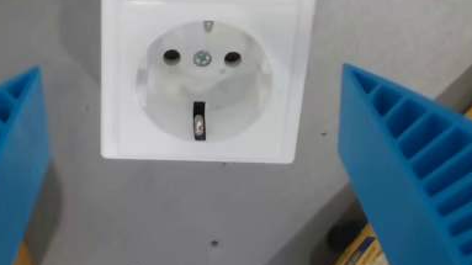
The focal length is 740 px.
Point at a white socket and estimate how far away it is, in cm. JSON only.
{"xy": [208, 11], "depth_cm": 21.1}
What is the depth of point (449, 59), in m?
0.273
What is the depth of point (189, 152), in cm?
22.8
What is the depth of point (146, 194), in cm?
29.6
